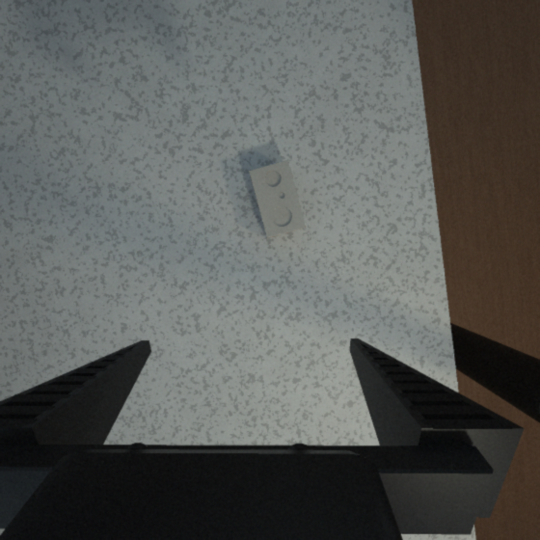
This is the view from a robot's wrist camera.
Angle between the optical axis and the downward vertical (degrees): 5°
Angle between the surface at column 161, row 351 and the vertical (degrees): 90°
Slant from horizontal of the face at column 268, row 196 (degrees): 0°
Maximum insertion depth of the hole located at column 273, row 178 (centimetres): 0.4 centimeters
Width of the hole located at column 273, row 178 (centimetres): 2.0 centimeters
